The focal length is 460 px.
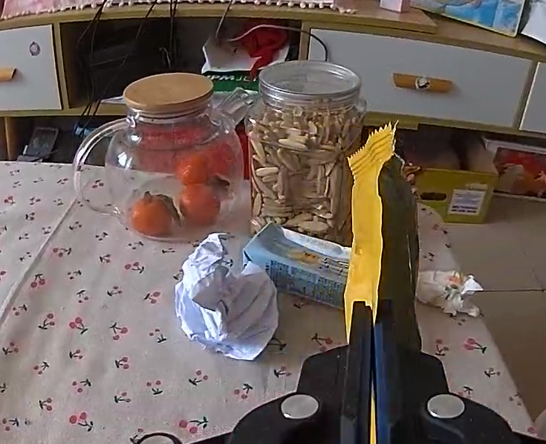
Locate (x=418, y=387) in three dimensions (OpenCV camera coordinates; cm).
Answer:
(2.8, 3.4, 8.6)

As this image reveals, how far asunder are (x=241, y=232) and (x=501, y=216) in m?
0.80

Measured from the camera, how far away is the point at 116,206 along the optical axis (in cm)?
42.3

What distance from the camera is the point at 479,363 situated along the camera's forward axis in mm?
316

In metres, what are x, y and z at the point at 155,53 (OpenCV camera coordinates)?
(-0.279, -0.370, 0.969)

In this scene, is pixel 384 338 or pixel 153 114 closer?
pixel 384 338

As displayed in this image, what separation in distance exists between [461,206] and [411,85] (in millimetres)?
290

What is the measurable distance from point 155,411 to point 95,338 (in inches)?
3.30

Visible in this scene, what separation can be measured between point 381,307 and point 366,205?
0.117ft

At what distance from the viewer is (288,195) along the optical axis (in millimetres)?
390

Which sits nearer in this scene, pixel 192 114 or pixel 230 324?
pixel 230 324

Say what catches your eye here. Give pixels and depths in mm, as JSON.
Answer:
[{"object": "blue carton", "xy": [300, 267], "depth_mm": 349}, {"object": "small crumpled wrapper", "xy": [449, 293], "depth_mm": 348}, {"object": "crumpled paper ball", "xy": [226, 300], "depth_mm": 296}, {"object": "yellow snack wrapper", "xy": [372, 217], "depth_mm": 131}]

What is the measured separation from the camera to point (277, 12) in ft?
2.72

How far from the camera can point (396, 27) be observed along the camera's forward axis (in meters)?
0.82

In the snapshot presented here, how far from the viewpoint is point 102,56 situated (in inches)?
36.73

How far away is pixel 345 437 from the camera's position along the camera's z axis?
75 millimetres

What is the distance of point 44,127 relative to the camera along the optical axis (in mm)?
1047

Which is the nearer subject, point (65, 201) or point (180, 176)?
point (180, 176)
